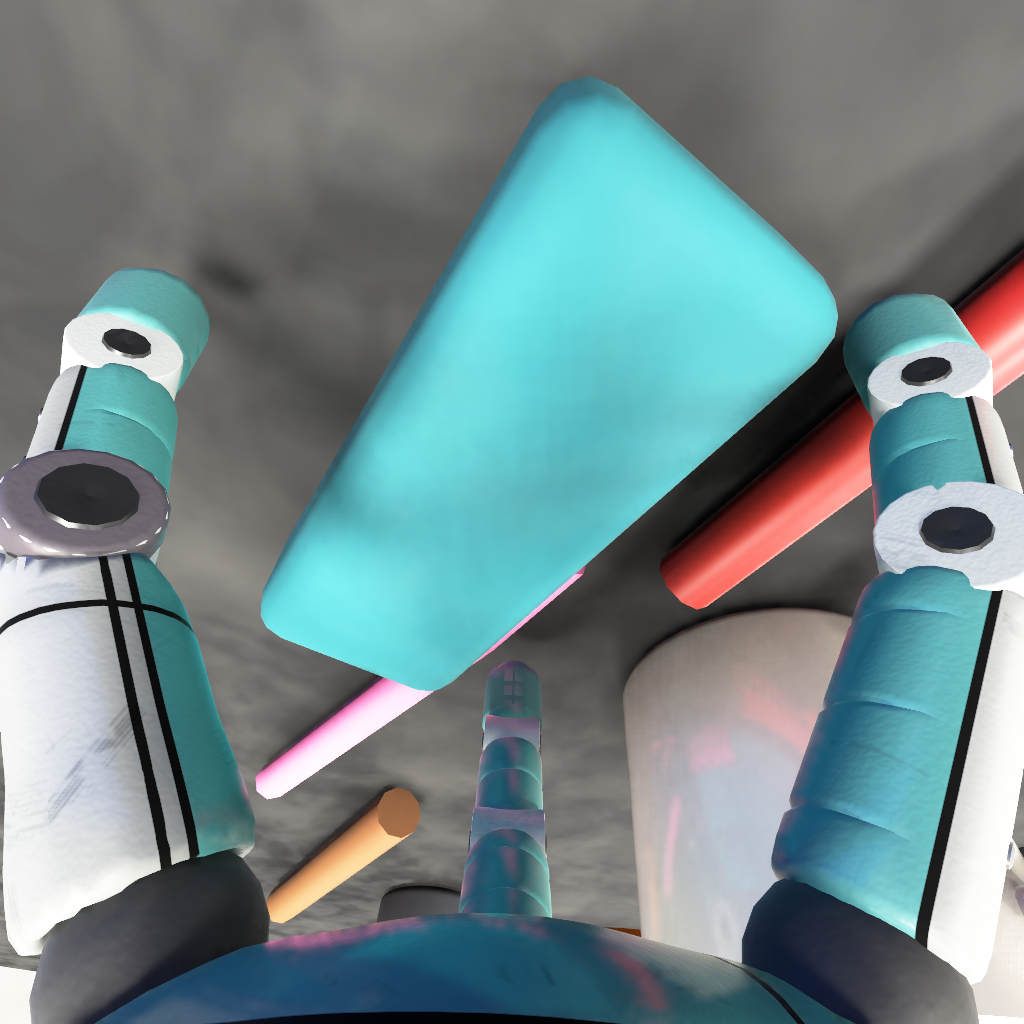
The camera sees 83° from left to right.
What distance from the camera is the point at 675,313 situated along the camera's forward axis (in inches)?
2.93

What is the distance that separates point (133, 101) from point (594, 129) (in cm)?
7.7

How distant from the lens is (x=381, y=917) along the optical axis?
0.336 metres

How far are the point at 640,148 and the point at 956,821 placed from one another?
2.79 inches

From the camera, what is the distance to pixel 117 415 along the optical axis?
69mm

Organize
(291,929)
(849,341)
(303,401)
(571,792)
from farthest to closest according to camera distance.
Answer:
(291,929) > (571,792) > (303,401) > (849,341)

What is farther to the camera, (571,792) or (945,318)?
(571,792)

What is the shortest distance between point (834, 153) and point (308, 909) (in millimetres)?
477

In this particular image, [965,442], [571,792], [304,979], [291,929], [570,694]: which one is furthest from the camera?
[291,929]

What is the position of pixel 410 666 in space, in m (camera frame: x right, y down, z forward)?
(-0.023, 0.035, 0.131)

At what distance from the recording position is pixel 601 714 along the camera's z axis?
0.205m

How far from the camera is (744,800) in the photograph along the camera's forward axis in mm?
127

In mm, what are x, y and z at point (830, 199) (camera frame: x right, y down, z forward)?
(52, -51, 95)

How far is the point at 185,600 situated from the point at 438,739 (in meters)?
0.105

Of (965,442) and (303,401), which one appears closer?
(965,442)

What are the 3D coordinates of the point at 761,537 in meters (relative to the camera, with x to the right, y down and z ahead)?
(0.054, 0.006, 0.125)

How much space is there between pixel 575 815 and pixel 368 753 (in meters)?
0.101

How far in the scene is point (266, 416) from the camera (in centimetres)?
12.9

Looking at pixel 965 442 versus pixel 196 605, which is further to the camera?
pixel 196 605

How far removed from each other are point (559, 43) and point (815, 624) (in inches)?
5.54

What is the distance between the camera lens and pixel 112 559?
0.186 feet

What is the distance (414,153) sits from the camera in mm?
94

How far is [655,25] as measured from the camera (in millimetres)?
82
